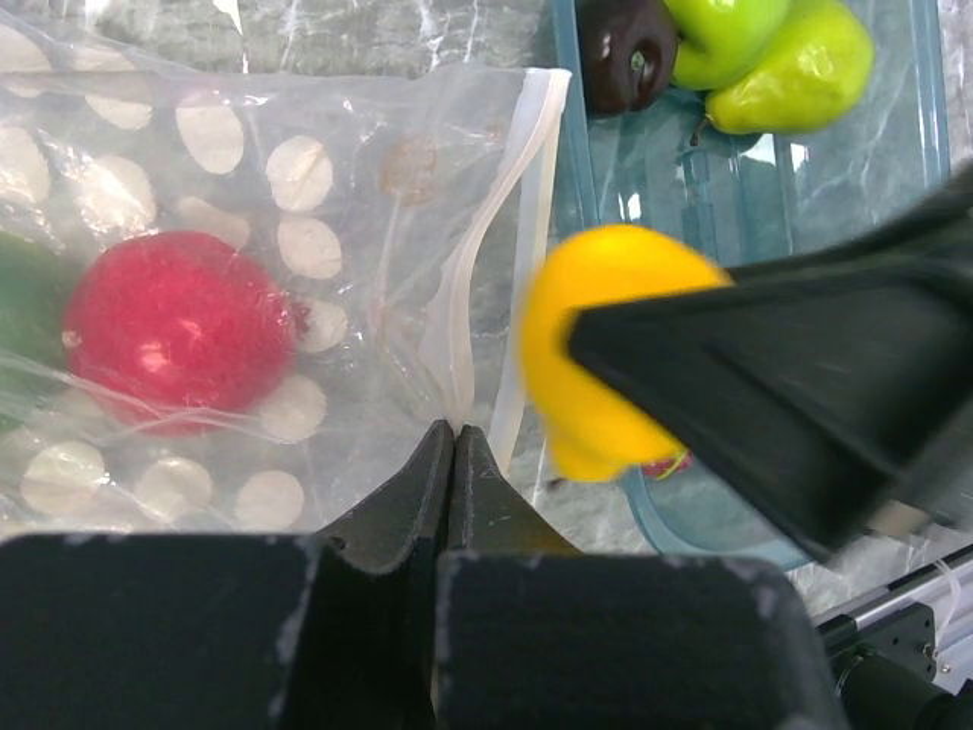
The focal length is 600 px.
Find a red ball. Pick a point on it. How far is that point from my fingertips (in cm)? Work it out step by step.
Where the fingertips would meet: at (460, 439), depth ≈ 14.9 cm
Red ball: at (177, 323), depth ≈ 23.2 cm
Ahead = object depth - fingertip depth = 23.2 - 14.9 = 8.3 cm
Right of the fingertips ≈ -11.4 cm
Down from the fingertips ≈ -3.6 cm
Distance = sqrt(ahead^2 + right^2 + down^2) = sqrt(8.3^2 + (-11.4)^2 + (-3.6)^2) = 14.6 cm
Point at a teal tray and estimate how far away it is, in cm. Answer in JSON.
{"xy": [762, 196], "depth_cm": 39.6}
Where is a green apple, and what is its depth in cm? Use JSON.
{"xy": [724, 34], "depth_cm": 29.6}
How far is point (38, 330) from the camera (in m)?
0.245
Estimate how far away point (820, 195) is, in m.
0.418
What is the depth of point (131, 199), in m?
0.261
